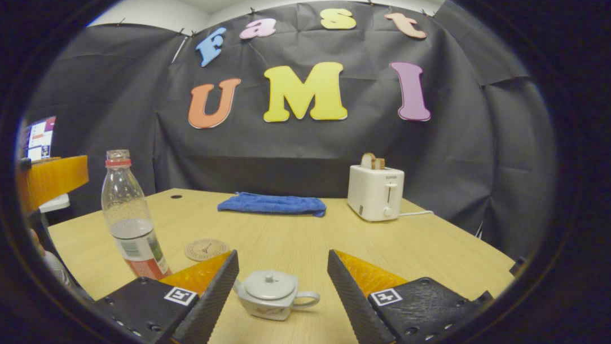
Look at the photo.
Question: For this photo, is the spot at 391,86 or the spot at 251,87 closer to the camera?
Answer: The spot at 391,86.

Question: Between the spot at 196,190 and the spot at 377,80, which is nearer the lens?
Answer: The spot at 377,80.

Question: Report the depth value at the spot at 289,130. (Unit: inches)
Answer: About 28.5 inches.

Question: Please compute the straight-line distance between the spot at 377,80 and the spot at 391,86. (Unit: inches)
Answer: About 2.6 inches.

